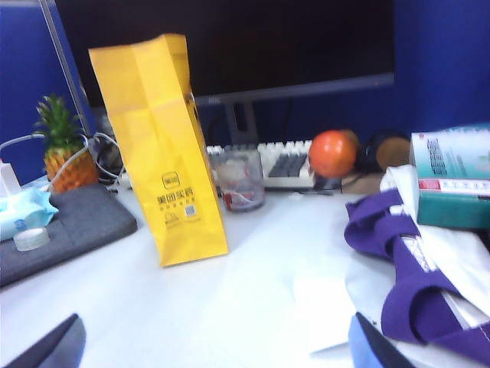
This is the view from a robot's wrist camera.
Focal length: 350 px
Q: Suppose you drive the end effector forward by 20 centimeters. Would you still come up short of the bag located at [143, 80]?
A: Yes.
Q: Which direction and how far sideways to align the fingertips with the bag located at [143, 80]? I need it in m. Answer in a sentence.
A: Laterally, the bag located at [143, 80] lies away from the gripper tips by 0.116 meters left.
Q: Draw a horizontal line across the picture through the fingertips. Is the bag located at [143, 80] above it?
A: Yes.
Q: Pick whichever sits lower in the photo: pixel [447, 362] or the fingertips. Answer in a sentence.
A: Pixel [447, 362] is lower in the photo.
